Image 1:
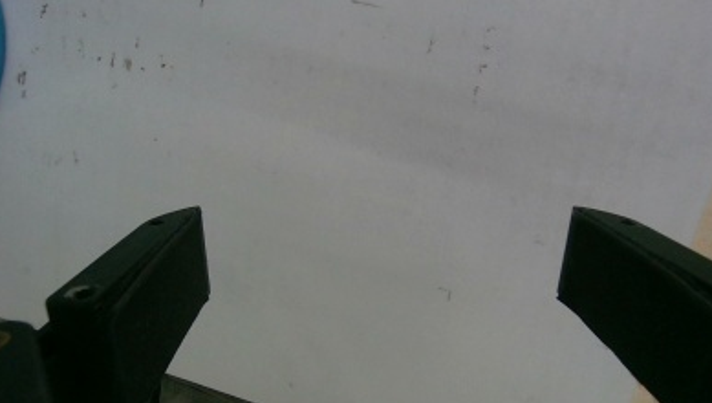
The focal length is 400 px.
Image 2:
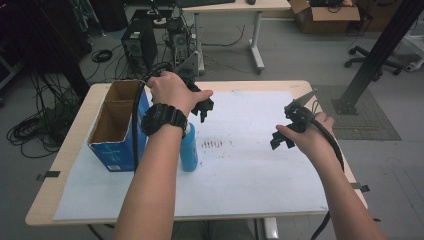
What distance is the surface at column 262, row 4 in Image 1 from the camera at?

21.0 cm

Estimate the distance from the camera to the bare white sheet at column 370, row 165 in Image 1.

21.3 cm

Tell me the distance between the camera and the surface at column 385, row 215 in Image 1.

21.5 cm

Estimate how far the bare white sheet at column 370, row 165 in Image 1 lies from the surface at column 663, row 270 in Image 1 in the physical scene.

15.3 cm

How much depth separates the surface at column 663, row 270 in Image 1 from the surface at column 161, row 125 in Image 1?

15.8 cm

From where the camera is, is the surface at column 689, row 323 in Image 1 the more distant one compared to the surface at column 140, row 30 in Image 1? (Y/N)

N

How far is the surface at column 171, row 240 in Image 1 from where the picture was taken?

7.9 cm

